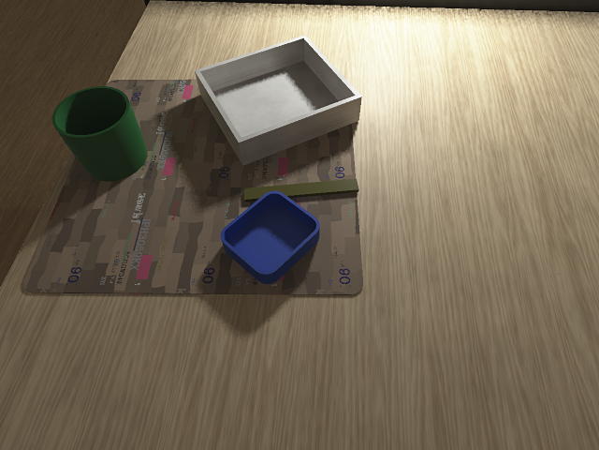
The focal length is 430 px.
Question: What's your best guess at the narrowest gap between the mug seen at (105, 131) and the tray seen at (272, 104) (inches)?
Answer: 4.0

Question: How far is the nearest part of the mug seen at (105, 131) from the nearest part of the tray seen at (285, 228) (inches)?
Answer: 6.6

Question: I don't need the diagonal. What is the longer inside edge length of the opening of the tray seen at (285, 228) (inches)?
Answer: 3.5

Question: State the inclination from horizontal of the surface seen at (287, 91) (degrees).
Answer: 0

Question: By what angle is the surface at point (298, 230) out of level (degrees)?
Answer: 0

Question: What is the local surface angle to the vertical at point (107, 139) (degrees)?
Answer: 1

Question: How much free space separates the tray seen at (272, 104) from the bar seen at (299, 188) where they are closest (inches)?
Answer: 1.7

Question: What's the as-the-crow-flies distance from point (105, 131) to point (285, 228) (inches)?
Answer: 9.3

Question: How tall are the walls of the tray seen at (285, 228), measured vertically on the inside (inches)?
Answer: 0.8

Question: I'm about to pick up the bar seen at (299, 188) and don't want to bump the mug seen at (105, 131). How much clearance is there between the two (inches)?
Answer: 5.8

